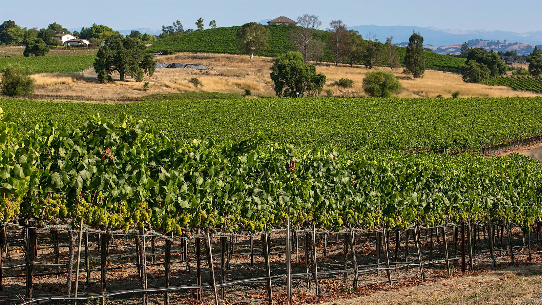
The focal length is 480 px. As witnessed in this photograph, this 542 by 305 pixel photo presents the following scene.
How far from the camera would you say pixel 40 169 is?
1005 centimetres

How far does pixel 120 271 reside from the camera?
14.3 meters

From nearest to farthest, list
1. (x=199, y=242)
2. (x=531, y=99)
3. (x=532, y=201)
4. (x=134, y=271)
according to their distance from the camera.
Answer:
1. (x=199, y=242)
2. (x=134, y=271)
3. (x=532, y=201)
4. (x=531, y=99)

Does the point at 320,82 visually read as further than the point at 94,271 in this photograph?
Yes

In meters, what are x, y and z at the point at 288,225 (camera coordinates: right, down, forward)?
(0.45, 1.88, 12.38)

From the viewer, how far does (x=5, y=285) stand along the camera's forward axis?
480 inches

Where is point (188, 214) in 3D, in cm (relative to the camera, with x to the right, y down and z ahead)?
(-197, 149, 1162)

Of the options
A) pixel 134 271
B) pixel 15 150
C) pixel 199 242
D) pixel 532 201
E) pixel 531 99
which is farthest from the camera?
pixel 531 99

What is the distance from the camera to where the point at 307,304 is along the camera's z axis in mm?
12461

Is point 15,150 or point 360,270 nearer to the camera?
point 15,150

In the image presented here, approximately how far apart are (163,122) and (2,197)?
123 ft

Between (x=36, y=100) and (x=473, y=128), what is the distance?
1966 inches

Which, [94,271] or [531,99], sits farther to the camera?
[531,99]

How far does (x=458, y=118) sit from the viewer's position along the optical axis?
51844mm

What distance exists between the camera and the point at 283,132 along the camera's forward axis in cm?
4331

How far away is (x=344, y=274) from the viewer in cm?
1469

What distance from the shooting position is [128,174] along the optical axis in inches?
428

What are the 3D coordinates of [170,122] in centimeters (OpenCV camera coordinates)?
(-969, -287, 4684)

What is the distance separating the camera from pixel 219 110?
54.1m

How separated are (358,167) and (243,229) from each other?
415 centimetres

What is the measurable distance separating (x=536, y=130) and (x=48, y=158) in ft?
158

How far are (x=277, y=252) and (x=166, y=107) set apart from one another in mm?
41071

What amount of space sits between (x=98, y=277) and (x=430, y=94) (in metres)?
74.0
